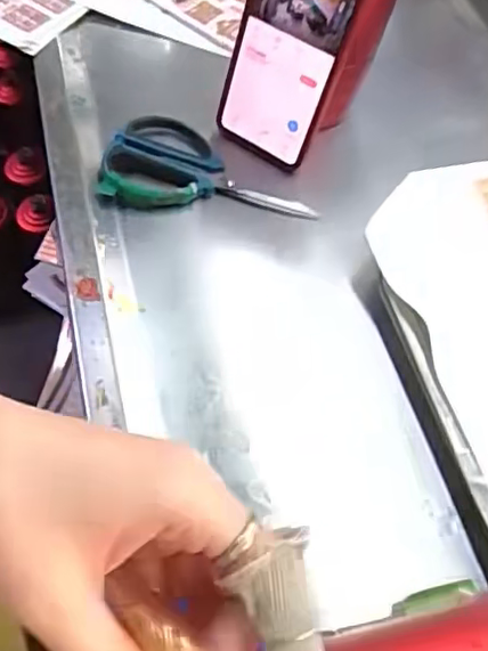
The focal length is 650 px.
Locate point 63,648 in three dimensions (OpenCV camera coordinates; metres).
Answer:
(-0.053, 0.094, 0.186)

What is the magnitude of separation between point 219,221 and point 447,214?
0.18 meters

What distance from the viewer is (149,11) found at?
0.62m

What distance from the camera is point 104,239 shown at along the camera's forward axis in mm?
460

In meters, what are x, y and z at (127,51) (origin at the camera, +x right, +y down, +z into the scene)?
(-0.110, -0.253, 0.596)

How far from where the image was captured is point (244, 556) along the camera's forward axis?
0.20 meters

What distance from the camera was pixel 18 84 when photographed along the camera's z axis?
118.4 cm

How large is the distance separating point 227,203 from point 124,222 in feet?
0.26

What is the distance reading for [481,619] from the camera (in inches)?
9.72

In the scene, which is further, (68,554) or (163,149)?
(163,149)

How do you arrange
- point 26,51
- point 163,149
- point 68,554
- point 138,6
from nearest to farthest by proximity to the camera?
1. point 68,554
2. point 163,149
3. point 26,51
4. point 138,6

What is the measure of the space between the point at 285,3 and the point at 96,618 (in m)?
0.41

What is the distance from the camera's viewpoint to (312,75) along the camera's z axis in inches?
18.53

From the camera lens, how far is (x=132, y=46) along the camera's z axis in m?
0.60

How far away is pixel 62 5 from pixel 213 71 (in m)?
0.16

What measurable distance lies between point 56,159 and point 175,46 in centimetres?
18.6

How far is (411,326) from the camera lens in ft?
1.44

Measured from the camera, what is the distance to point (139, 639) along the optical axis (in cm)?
20.6

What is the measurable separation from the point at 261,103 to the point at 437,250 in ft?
0.59

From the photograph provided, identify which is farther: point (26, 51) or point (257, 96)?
point (26, 51)

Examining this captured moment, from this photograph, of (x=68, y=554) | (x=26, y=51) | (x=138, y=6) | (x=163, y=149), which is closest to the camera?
(x=68, y=554)

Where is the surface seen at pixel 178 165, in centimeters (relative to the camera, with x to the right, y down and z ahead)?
(-5.2, -12.3, 50.0)

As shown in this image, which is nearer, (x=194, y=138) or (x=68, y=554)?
(x=68, y=554)
